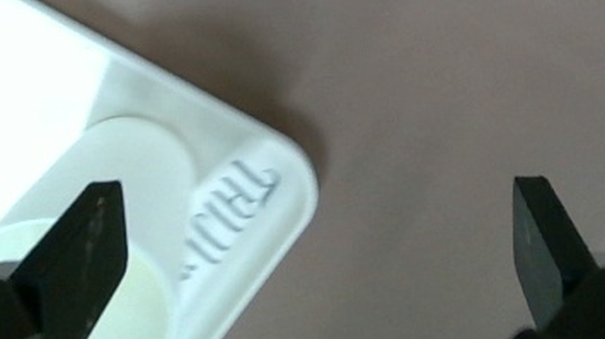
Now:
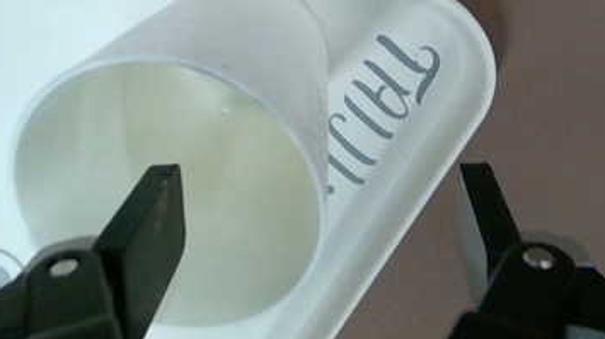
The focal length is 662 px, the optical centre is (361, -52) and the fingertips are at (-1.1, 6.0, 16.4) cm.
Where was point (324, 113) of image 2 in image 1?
[187, 216]
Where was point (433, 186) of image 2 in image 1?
[268, 270]
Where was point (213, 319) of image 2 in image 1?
out of view
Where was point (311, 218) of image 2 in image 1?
[161, 304]
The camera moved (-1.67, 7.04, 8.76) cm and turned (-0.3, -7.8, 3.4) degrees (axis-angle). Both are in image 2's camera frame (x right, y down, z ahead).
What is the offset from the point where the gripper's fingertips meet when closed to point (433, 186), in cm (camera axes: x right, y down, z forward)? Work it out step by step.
Same point in image 1: (268, 270)
Lens distortion: small
With the camera's turn undone = (268, 270) rotated by (0.3, 7.8, -3.4) degrees = (378, 265)
Shift in y = 265 − 186 = 79 px
Pixels from centre = 265 − (-52) = 317 px
Depth = (focal length × move down − pixels from centre × move ahead) / shift = (662 × 7.04 − 317 × 8.76) / 79 = (4660.48 − 2776.92) / 79 = 1883.56 / 79 = 23.8 cm
Right of the camera = (x − centre x) × depth / focal length = (433 − 361) × 23.8 / 662 = 2.6 cm
Down from the camera = (y − centre y) × depth / focal length = (186 − (-52)) × 23.8 / 662 = 8.6 cm
Offset = (right, down, depth) − fingertips = (2.6, 8.6, 23.8) − (-1.1, 6.0, 16.4) = (3.7, 2.6, 7.4) cm
Would closing now pinch that exact spot? no
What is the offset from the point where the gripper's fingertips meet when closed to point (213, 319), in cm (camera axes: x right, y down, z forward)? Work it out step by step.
Same point in image 1: out of view, so can't triangulate
Depth by eye ≈ 16.5 cm
Right of the camera ≈ -3.7 cm
Down from the camera ≈ 9.4 cm
Offset = (right, down, depth) − fingertips = (-3.7, 9.4, 16.5) − (-1.1, 6.0, 16.4) = (-2.6, 3.4, 0.1) cm
Would closing now pinch that exact spot? no
